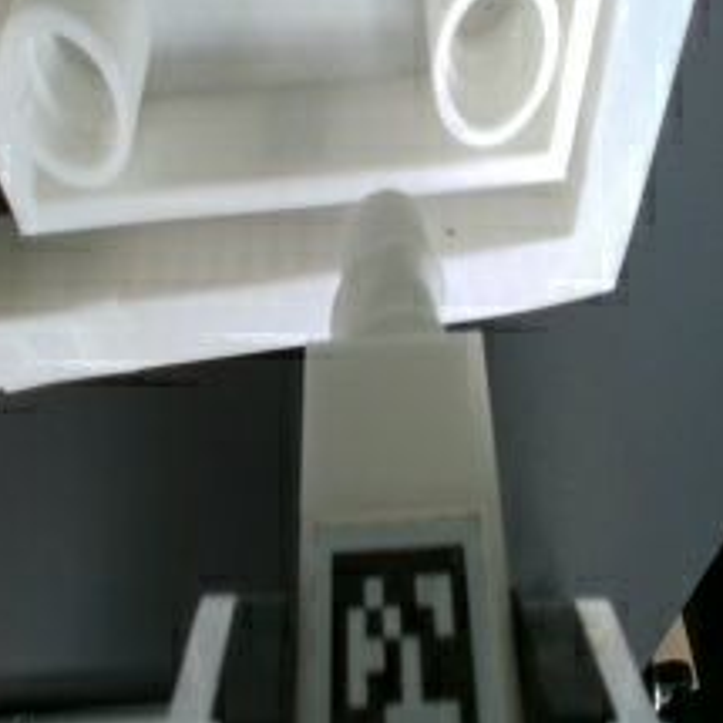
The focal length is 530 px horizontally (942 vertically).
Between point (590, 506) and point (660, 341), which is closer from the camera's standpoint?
point (660, 341)

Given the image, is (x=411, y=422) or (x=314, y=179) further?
(x=314, y=179)

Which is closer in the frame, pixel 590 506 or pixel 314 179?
pixel 314 179

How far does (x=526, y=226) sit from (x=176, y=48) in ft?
0.384

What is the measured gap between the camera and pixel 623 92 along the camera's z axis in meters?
0.151

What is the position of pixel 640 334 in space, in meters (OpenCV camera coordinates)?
(0.131, -0.007, 0.249)

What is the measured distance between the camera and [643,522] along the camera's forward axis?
335 millimetres

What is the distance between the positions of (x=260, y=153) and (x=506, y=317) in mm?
125

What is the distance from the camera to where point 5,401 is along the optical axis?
24.7 centimetres

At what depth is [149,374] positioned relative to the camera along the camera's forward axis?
24.4cm

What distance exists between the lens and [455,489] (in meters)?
0.078

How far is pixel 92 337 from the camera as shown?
187 millimetres

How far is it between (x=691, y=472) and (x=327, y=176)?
25.9cm

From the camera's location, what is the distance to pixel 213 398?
255 mm

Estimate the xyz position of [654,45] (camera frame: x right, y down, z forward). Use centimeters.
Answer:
(7.9, -4.8, 14.4)

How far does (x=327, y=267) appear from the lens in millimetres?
181

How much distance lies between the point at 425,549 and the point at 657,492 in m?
0.297

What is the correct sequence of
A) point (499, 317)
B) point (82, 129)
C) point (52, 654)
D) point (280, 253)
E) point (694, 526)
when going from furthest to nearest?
point (52, 654) > point (694, 526) > point (499, 317) > point (280, 253) > point (82, 129)

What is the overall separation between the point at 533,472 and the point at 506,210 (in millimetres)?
147

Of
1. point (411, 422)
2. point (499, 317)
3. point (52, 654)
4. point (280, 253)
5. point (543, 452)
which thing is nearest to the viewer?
point (411, 422)

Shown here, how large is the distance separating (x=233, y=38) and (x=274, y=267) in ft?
0.141

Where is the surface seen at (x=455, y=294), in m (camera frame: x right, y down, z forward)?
(0.033, -0.013, 0.185)

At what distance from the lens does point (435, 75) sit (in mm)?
143
